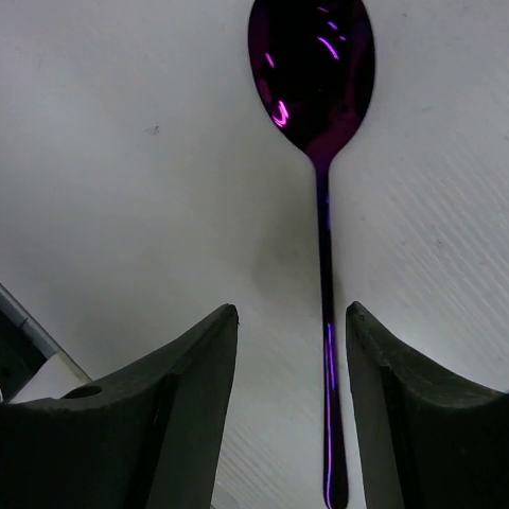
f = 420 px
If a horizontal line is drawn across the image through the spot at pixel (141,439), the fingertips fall above it.
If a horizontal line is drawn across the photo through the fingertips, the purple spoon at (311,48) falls above it.
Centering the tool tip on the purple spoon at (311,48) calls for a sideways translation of 0.7cm right.
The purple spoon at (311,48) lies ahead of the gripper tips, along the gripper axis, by 5.6cm.
